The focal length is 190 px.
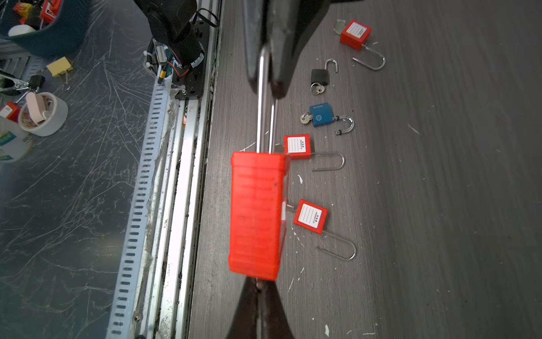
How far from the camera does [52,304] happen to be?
0.329m

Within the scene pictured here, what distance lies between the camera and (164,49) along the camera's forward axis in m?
0.396

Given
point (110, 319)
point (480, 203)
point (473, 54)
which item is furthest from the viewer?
point (473, 54)

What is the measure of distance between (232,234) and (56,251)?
0.480 m

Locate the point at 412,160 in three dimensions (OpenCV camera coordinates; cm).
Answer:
(25.8, -1.7, 32.0)

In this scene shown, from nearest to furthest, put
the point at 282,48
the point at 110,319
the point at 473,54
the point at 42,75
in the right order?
the point at 282,48 → the point at 110,319 → the point at 473,54 → the point at 42,75

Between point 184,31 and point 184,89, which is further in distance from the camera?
point 184,89

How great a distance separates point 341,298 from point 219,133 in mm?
335

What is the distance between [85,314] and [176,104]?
38.7cm

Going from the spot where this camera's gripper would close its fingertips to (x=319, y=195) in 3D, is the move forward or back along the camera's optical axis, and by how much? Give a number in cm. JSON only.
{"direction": "forward", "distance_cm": 23.1}

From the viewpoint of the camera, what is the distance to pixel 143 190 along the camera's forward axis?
0.365 m

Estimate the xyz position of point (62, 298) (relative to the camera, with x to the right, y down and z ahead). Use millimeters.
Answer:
(-343, 208, 329)

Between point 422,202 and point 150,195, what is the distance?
0.470 metres

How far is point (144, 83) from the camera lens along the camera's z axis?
43.2 cm

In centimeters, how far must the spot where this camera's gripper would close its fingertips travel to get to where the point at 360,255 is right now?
26.3

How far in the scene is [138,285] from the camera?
319 mm

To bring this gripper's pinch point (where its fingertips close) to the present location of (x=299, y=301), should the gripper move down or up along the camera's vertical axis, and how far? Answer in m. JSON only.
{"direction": "down", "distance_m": 0.134}

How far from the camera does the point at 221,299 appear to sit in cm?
30.2

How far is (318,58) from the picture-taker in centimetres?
39.7

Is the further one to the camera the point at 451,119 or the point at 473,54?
the point at 473,54

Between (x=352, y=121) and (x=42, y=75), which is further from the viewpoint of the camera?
(x=42, y=75)

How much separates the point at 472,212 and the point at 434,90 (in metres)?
0.205

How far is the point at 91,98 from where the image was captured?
0.442 metres

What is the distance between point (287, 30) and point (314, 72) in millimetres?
349

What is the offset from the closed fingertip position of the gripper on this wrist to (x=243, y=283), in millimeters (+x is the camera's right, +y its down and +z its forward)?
(-25, 117, 210)

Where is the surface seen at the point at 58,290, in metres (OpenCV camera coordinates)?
(-0.356, 0.197, 0.334)

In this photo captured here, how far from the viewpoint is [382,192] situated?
1.028 feet
